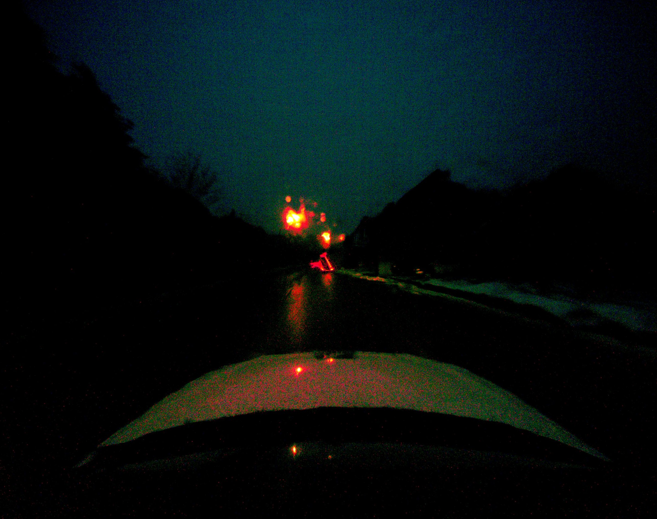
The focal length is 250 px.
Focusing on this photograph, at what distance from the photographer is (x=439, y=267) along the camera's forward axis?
1707cm

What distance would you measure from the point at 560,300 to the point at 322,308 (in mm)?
7200

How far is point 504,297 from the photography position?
8.51m

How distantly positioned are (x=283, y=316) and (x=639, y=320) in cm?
804

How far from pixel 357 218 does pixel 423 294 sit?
87.0ft

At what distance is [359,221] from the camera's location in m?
35.6

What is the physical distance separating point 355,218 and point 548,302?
30069 millimetres

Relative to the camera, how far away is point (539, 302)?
7.33 metres

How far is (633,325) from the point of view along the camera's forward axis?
4985 millimetres

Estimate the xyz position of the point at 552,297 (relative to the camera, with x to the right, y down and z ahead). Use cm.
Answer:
(693, 124, 777)

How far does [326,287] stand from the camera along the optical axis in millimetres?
13754

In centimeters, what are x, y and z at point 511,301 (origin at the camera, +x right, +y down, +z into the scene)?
(580, 140, 797)

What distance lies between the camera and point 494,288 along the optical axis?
10.2m

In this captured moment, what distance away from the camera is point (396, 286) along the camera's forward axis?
14035 millimetres

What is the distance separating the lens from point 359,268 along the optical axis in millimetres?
30526

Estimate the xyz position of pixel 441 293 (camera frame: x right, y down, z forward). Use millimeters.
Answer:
(4585, 1489, 10436)

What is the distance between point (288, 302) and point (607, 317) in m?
8.58

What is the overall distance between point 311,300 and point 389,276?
12.3 metres
